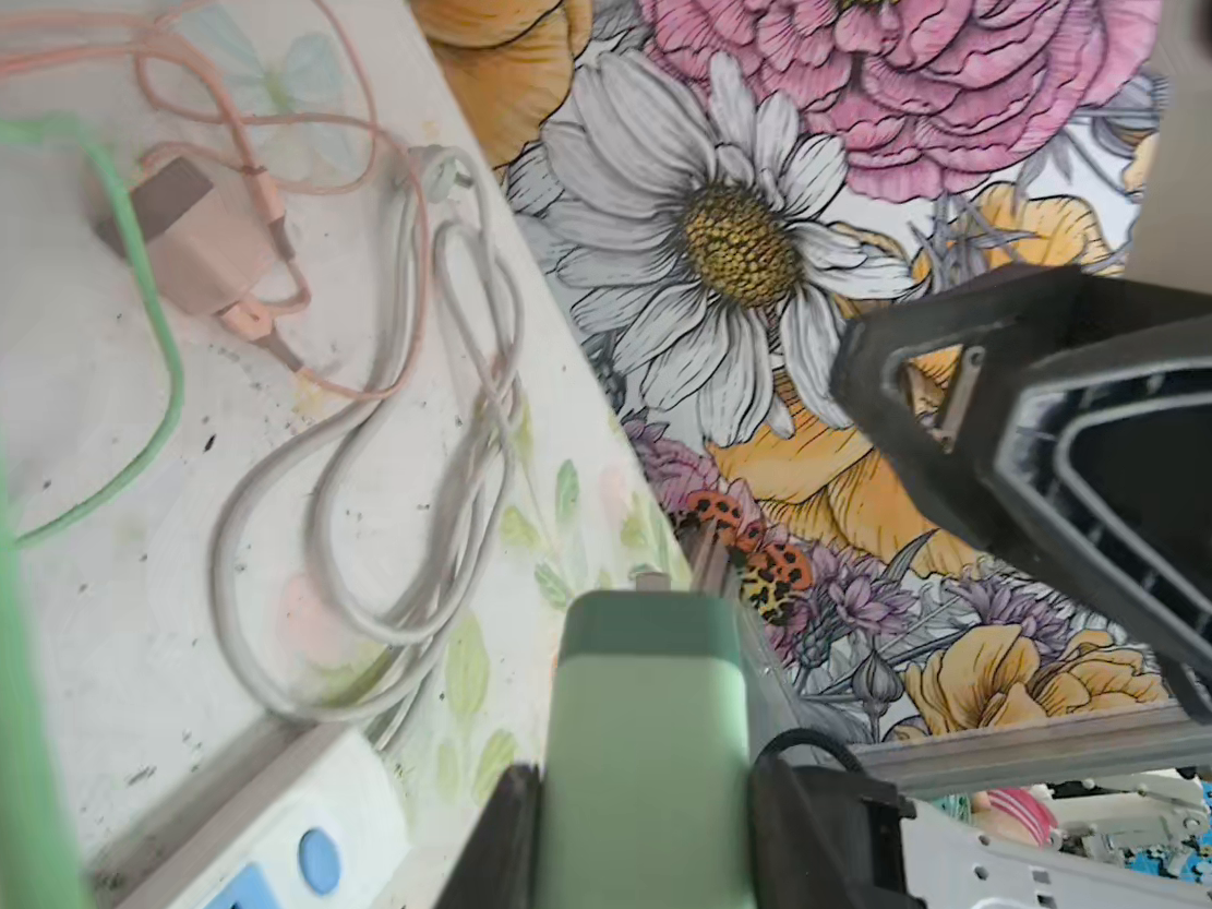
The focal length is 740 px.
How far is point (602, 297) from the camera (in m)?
0.637
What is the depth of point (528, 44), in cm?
57.7
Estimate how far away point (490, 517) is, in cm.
39.8
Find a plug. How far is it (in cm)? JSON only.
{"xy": [644, 781], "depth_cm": 8.8}
